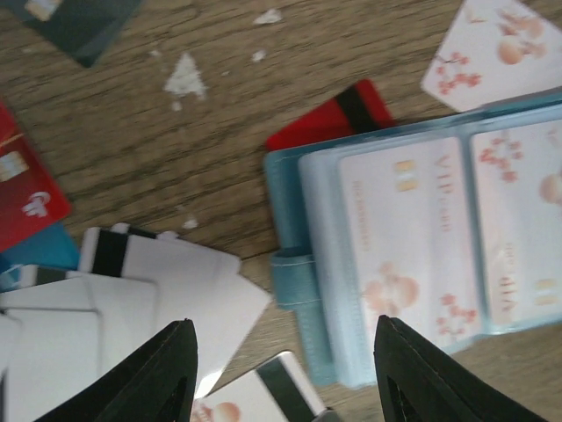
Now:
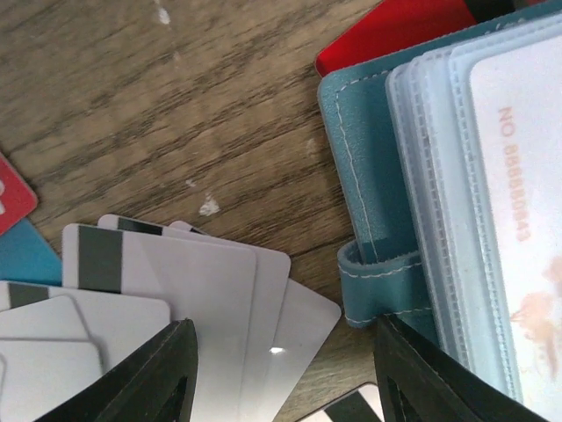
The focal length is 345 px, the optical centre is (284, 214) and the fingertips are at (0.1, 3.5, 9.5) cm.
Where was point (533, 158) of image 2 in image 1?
[370, 207]
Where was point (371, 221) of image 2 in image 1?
[290, 238]
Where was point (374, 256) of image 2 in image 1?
[290, 254]
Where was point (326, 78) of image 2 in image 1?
[269, 153]
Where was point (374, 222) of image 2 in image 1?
[291, 239]
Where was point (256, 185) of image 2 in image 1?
[223, 212]
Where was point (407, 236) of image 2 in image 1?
[308, 245]
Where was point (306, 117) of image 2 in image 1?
[257, 173]
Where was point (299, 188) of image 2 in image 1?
[249, 216]
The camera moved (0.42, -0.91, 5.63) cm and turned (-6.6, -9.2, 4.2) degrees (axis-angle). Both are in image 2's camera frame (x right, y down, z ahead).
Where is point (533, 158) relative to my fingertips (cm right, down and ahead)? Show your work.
Same point in image 1: (370, 207)
Lens distortion: small
Corrected for the turn = (370, 207) rotated by (6.6, 9.2, -4.2) degrees = (431, 157)
Disparity in x = 431 - 533 = -102 px
Pixels from centre = 431 - 284 = 147 px
Depth = (focal length × move right - pixels from centre × move ahead) / disparity = (345 × 0.42 - 147 × 5.63) / (-102) = (144.9 - 827.61) / (-102) = -682.71 / (-102) = 6.7 cm
Right of the camera = (x - centre x) × depth / focal length = (533 - 284) × 6.7 / 345 = 4.8 cm
Down from the camera = (y - centre y) × depth / focal length = (158 - 214) × 6.7 / 345 = -1.1 cm
Offset = (right, down, depth) - fingertips = (4.8, -1.1, 6.7) - (0.1, 3.5, 9.5) = (4.7, -4.6, -2.8) cm
Between the fingers? no
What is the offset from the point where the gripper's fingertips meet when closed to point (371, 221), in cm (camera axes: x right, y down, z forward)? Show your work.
Same point in image 1: (290, 238)
Lens distortion: small
Corrected for the turn = (290, 238) rotated by (6.6, 9.2, -4.2) degrees = (346, 196)
Disparity in x = 346 - 371 = -25 px
Pixels from centre = 346 - 284 = 62 px
Depth = (focal length × move right - pixels from centre × move ahead) / disparity = (345 × 0.42 - 62 × 5.63) / (-25) = (144.9 - 349.06) / (-25) = -204.16 / (-25) = 8.2 cm
Right of the camera = (x - centre x) × depth / focal length = (371 - 284) × 8.2 / 345 = 2.1 cm
Down from the camera = (y - centre y) × depth / focal length = (221 - 214) × 8.2 / 345 = 0.2 cm
Offset = (right, down, depth) - fingertips = (2.1, 0.2, 8.2) - (0.1, 3.5, 9.5) = (2.0, -3.3, -1.3) cm
Between the fingers? no
